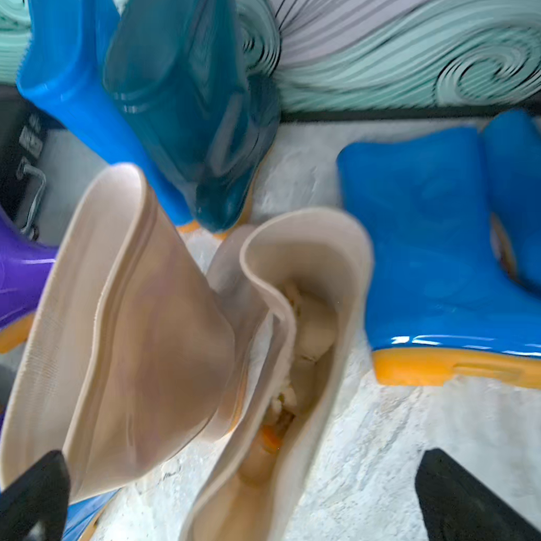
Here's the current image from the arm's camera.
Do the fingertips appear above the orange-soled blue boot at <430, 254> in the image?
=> no
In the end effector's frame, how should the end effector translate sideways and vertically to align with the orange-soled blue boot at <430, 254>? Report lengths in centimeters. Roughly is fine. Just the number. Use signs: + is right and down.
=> [20, 6]
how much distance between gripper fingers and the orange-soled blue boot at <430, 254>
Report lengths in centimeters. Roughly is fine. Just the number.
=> 35
